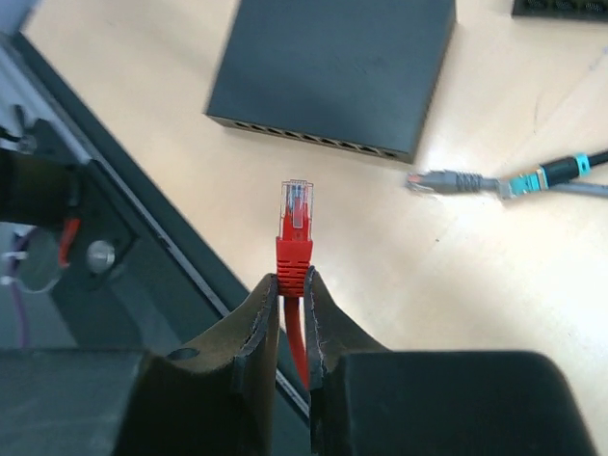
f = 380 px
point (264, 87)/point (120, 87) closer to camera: Point (264, 87)
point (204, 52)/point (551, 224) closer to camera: Point (551, 224)
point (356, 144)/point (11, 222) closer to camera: Point (356, 144)
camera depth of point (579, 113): 21cm
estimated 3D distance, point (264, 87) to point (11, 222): 24cm
